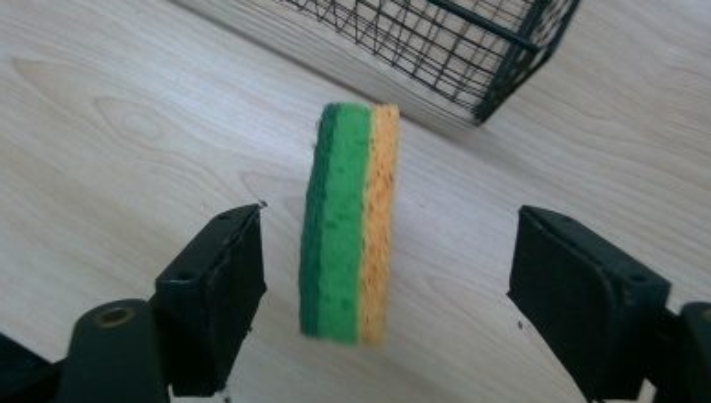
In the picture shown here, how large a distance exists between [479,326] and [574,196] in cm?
9.0

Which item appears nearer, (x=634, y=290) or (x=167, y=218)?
(x=634, y=290)

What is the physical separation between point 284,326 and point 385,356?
5.5cm

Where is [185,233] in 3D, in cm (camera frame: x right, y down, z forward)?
(-9.3, 1.7, 21.7)

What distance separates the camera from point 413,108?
22.9 centimetres

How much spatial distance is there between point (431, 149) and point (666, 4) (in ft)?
0.556

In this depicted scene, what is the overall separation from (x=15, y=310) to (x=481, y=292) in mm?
248

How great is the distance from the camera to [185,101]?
9.05 inches

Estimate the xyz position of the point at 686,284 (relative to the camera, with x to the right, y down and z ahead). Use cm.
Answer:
(17.8, 4.5, 21.4)

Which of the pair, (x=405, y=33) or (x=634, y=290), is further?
(x=405, y=33)

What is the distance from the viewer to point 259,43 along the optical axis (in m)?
0.235

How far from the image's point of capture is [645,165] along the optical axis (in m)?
0.223

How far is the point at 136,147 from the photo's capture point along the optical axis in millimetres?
225

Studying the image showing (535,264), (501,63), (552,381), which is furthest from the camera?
(501,63)

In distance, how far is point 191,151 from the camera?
22.5 cm

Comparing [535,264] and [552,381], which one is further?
[552,381]

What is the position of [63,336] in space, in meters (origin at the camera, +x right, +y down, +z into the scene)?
(-0.154, 0.071, 0.207)

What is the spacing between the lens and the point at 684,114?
0.748 ft

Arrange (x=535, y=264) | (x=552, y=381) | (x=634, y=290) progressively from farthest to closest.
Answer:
(x=552, y=381)
(x=535, y=264)
(x=634, y=290)

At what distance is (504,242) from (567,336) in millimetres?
143

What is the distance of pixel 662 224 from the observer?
21.8cm

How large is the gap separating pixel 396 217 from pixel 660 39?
0.624 ft

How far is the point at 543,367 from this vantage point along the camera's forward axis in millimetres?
207
